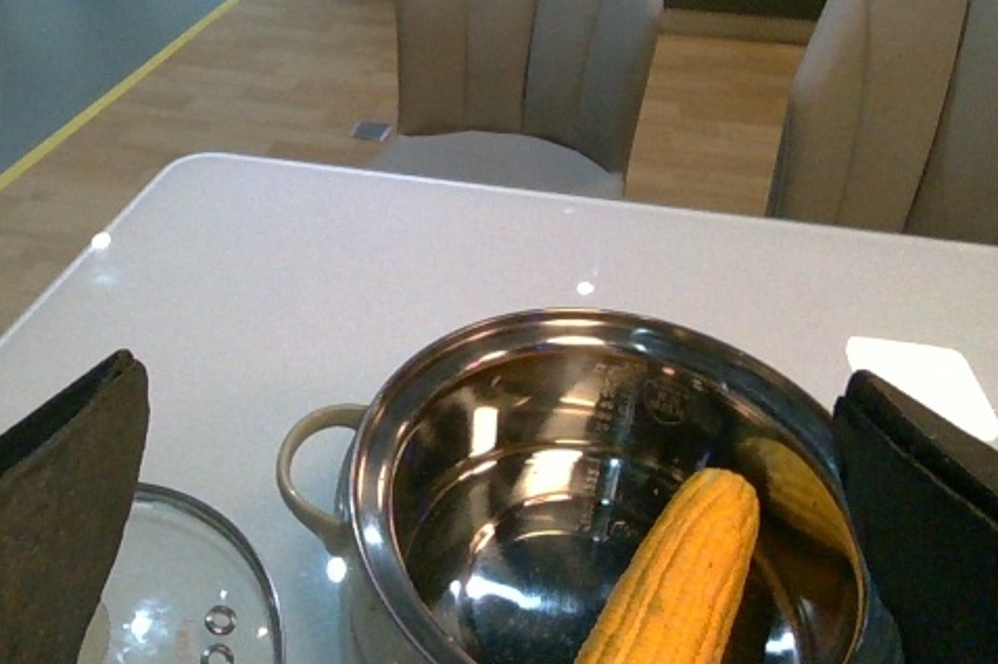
<question>What distance is the corn at (671,587) from the robot's fingertips (centimeters)?</question>
<answer>28.2 centimetres</answer>
<question>Looking at this frame, should the TCP go left to align with the open pot at (610,514)?</question>
<answer>nope</answer>
<question>How far does the camera sit from the open pot at (610,514) (centimeters)?</question>
<answer>45.4 centimetres</answer>
